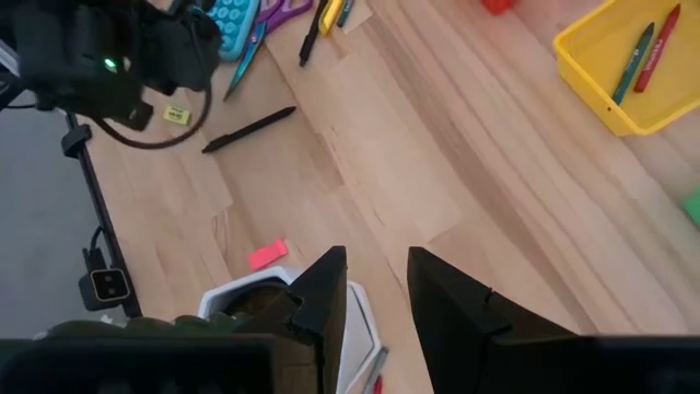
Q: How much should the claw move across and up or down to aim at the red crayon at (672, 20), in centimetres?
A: The alignment correction needed for the red crayon at (672, 20) in the gripper's own frame is 29.2 cm right and 9.7 cm up.
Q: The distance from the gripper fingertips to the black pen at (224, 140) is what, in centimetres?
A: Distance from the claw tips to the black pen at (224, 140) is estimated at 41.0 cm.
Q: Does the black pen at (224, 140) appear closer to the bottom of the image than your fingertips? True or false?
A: False.
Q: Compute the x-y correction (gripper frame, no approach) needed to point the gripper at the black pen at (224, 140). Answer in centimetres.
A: To line the gripper up with the black pen at (224, 140) in its own frame, it should move 17.4 cm left and 3.6 cm down.
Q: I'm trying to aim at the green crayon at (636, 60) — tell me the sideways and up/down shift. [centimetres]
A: To line the gripper up with the green crayon at (636, 60), it should move 26.3 cm right and 6.2 cm up.
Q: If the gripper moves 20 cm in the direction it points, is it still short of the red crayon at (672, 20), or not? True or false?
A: true
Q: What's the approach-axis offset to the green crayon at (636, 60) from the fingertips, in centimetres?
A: The approach depth from the fingertips to the green crayon at (636, 60) is about 26.3 cm.
